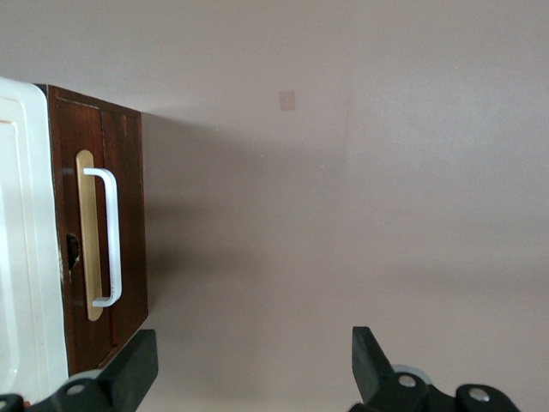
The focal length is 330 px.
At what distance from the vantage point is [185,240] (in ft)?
1.809

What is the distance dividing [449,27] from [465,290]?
1.339ft

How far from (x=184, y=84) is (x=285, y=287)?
361 millimetres

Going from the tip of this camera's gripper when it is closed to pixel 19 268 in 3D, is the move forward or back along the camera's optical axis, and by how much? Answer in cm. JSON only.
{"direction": "forward", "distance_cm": 13.3}

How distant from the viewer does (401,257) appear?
0.542 m

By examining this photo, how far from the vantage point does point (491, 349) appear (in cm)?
56.7

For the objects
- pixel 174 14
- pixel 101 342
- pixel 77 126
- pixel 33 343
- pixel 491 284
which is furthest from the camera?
pixel 491 284

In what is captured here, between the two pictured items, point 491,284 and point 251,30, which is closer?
point 251,30

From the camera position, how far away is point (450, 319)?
22.03 inches

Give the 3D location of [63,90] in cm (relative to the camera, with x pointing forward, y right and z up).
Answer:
(34.4, -22.2, 12.5)

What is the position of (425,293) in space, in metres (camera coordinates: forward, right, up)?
(0.553, 0.247, -0.139)

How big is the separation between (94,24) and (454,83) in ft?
1.784

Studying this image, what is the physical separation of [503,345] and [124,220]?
65.1cm

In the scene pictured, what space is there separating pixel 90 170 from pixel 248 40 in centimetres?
29.1

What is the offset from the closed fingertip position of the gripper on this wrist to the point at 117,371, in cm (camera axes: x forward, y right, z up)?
(-4.9, -4.3, -0.3)

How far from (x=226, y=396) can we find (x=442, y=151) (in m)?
0.559

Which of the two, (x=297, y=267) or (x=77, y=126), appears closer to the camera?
(x=77, y=126)

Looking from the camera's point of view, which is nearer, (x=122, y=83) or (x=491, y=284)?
(x=122, y=83)

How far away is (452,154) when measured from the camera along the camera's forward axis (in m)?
0.510

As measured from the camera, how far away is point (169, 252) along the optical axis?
55.6 centimetres

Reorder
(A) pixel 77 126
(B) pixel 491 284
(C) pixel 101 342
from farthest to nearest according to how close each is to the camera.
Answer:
1. (B) pixel 491 284
2. (C) pixel 101 342
3. (A) pixel 77 126

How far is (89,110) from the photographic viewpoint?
1.273 feet

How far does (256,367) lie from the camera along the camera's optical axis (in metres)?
0.589

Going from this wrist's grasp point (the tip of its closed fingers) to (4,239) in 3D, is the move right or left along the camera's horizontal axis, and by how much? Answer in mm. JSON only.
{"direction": "left", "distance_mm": 220}

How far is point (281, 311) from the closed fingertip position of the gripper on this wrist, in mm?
422

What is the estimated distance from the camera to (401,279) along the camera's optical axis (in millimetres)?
549

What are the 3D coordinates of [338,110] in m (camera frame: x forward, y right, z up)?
(0.505, 0.093, 0.152)
